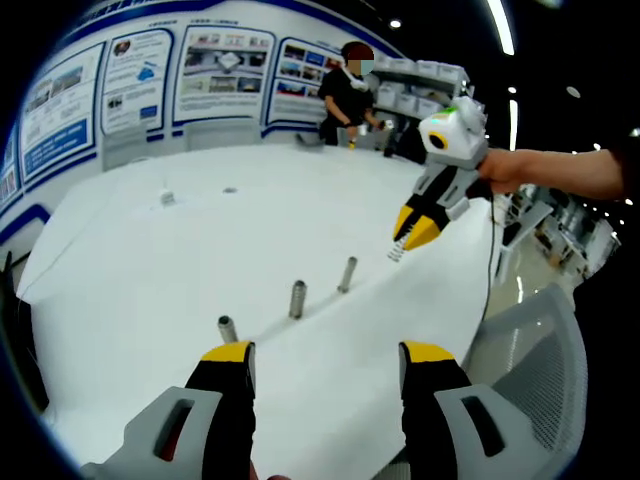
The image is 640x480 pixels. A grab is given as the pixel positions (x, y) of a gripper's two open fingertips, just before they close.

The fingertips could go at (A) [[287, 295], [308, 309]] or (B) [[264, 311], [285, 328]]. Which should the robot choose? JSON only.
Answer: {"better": "A", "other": "misses"}

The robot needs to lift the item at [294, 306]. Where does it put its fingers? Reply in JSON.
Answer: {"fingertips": [[284, 289], [312, 315]]}

